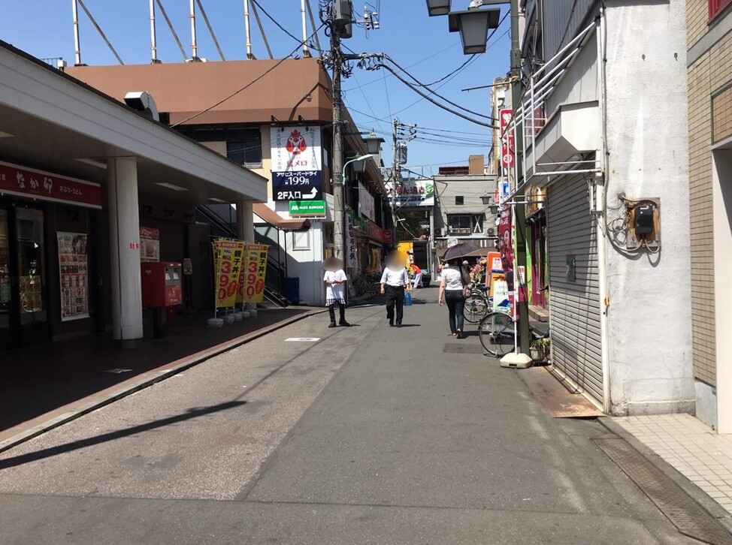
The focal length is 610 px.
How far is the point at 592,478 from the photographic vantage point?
16.0 ft

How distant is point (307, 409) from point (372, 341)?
5.64 m

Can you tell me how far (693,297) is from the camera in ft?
20.7

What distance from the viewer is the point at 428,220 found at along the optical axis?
61031 millimetres

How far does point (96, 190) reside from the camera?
13.7m

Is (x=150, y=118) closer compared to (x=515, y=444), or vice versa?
(x=515, y=444)

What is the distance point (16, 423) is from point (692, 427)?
6986 mm

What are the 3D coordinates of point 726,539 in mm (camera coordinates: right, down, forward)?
(2266, 1680, 3828)

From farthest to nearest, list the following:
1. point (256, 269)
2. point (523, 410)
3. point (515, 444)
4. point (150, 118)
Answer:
point (256, 269)
point (150, 118)
point (523, 410)
point (515, 444)

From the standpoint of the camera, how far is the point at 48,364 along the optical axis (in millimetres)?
10008

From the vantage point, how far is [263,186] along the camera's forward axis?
63.4ft

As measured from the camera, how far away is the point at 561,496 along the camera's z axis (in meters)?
4.52

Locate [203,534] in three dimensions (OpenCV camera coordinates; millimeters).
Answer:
(-1050, 1690, 3928)

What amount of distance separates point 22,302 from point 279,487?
9305 mm

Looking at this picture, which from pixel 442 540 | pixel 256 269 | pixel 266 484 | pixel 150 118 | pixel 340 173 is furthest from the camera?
pixel 340 173

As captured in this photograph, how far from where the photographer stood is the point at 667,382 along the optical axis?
643 centimetres

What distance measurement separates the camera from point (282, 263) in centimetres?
2338

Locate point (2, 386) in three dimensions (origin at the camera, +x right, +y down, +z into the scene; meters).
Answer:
(-4.94, 1.56, 8.28)

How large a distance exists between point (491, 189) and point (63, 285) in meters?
46.5

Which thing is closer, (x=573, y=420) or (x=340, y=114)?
(x=573, y=420)

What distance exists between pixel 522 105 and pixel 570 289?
2521 millimetres

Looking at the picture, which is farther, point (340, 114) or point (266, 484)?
point (340, 114)

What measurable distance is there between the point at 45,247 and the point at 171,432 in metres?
8.14
